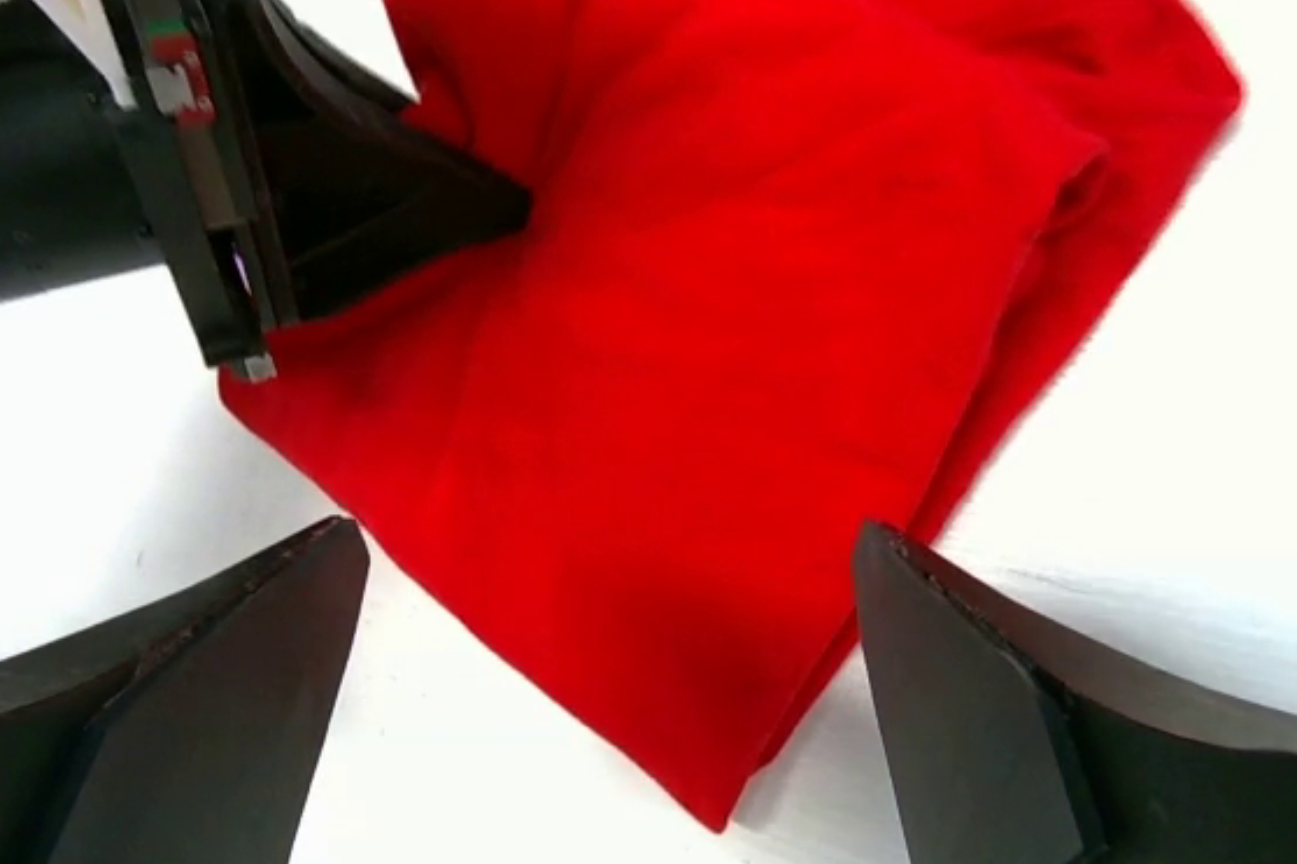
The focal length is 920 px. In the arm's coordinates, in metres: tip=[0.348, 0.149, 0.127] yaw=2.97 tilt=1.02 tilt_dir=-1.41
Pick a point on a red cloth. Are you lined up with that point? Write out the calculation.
Red cloth: pixel (848, 185)
Going straight down, the gripper lands at: (808, 522)
Offset right in the picture ≈ 0.011 m
Offset up in the picture ≈ 0.088 m
Picture right, in the arm's axes = (cos(yaw), sin(yaw)) = (cos(2.97), sin(2.97)) = (-0.985, 0.171)
Picture up, in the arm's axes = (-sin(yaw), cos(yaw)) = (-0.171, -0.985)
Move = offset right × picture right + offset up × picture up = 0.011 × (-0.985, 0.171) + 0.088 × (-0.171, -0.985) = (-0.026, -0.085) m
Target = tip + move = (0.348, 0.149) + (-0.026, -0.085) = (0.322, 0.064) m
Length of the move = √((-0.026)² + (-0.085)²) = 0.089 m
Lined up (within 0.02 m)? 0.089 ≥ 0.02, so no
